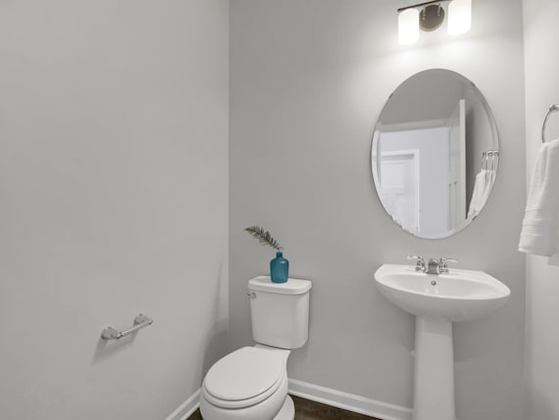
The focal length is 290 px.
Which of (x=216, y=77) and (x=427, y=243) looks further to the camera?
(x=216, y=77)

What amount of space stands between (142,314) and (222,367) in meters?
0.46

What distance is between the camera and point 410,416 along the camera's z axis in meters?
1.56

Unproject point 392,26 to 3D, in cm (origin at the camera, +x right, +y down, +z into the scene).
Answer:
(63, -103, 159)

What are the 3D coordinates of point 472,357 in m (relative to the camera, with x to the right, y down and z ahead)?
(1.00, 0.76, 1.45)

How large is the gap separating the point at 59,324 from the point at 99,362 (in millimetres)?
253

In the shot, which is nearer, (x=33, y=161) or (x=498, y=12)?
(x=33, y=161)

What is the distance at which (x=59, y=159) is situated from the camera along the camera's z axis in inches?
42.1

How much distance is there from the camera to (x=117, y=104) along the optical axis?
4.19 feet

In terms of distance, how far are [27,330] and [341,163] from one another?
1570mm

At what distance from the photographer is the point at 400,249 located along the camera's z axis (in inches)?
62.4

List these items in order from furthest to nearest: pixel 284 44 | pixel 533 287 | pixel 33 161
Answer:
pixel 284 44, pixel 533 287, pixel 33 161

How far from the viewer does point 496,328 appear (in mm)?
1409

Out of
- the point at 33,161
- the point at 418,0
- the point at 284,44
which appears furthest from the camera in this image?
the point at 284,44

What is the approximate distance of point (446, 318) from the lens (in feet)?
4.04

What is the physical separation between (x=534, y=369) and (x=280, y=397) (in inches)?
45.8

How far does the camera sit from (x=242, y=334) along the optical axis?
2005mm

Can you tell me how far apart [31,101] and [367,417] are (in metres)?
2.13

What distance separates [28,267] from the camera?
3.25 ft

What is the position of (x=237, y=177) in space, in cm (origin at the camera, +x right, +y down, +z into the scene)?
(-29, -22, 202)

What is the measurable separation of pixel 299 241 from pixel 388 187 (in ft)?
2.06

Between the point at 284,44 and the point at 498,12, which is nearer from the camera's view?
the point at 498,12

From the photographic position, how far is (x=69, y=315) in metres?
1.11
